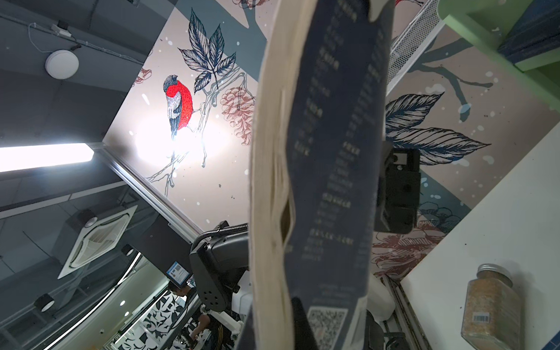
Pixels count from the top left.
I'm trying to tell which is farther from the camera, the surface at column 513, row 248 or the surface at column 385, row 291.
Answer:
the surface at column 385, row 291
What distance is the surface at column 204, row 193 from the camera at? Measure in cm.
Answer:
79.0 centimeters
Relative to the camera, is the surface at column 475, row 177 nearer than the surface at column 526, row 316? Reply YES or NO.
Answer:
NO
How far is the surface at column 537, row 285 from me, looking through this camera? Measure in cm.
Answer:
37.5 centimeters
I want to know how far the surface at column 426, row 197 is from the camera. Measure in cm.
Answer:
67.2 centimeters
